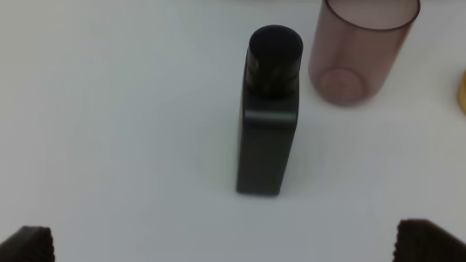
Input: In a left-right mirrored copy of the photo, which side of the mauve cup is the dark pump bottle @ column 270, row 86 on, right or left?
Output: Right.
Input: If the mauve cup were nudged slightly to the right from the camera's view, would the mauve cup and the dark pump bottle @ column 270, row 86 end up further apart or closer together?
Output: Further apart.
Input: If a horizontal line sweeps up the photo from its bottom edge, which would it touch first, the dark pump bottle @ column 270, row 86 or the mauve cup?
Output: The dark pump bottle.
